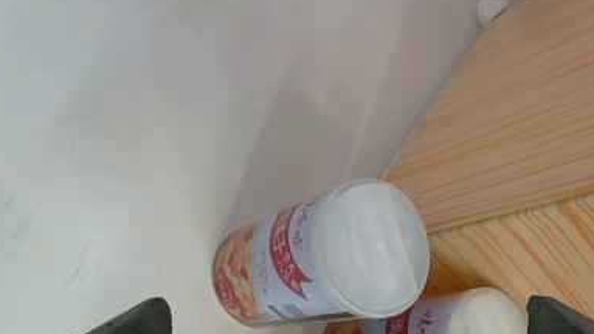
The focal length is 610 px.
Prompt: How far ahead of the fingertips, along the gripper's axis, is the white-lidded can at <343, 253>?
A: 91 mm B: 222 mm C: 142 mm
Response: A

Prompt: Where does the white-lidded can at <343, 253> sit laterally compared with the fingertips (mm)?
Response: Left by 3 mm

